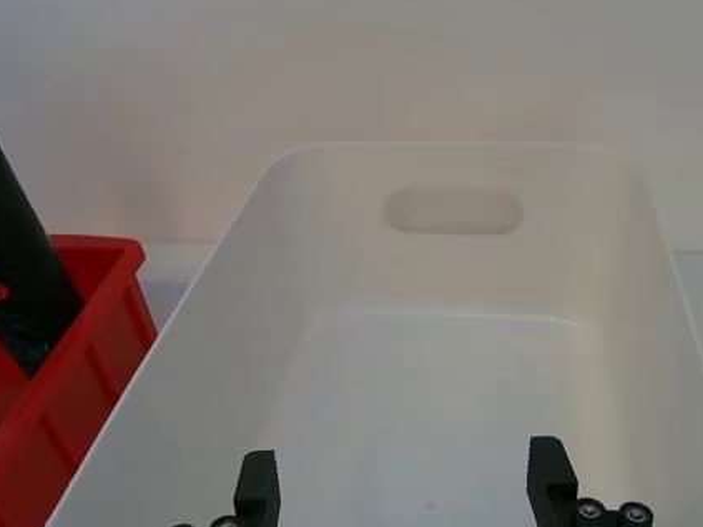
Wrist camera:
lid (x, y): Not in frame
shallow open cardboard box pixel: Shallow open cardboard box not found
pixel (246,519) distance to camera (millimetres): 148
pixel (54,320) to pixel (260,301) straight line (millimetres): 112
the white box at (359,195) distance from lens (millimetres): 374
